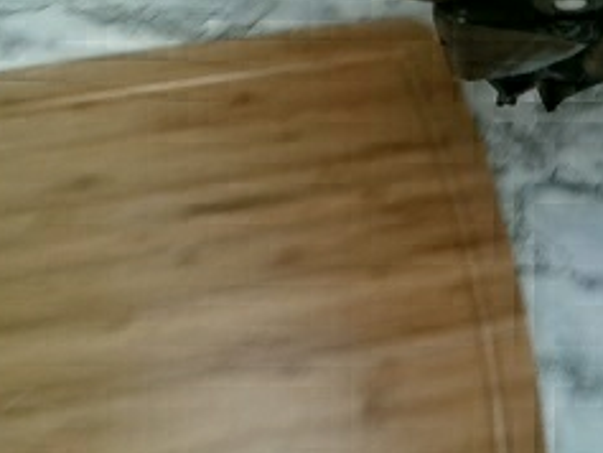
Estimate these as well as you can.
(1) What's the depth to the point at (x=449, y=225) in cm?
Solution: 37.7 centimetres.
(2) What's the z-distance of the point at (x=13, y=179) from the camera in cm?
Solution: 38.7 centimetres.
(3) Does the point at (x=265, y=446) lie beyond 20 centimetres of the camera? (yes/no)
Solution: Yes.
